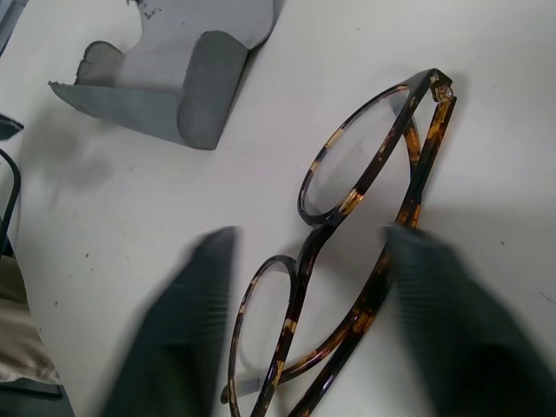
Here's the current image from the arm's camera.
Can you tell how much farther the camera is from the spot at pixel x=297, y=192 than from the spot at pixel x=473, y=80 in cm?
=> 2.9
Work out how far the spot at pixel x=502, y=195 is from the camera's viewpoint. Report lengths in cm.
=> 9.6
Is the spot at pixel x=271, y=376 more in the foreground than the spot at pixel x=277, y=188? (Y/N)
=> Y
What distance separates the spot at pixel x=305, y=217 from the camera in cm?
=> 12.8
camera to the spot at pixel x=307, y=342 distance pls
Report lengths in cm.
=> 11.7
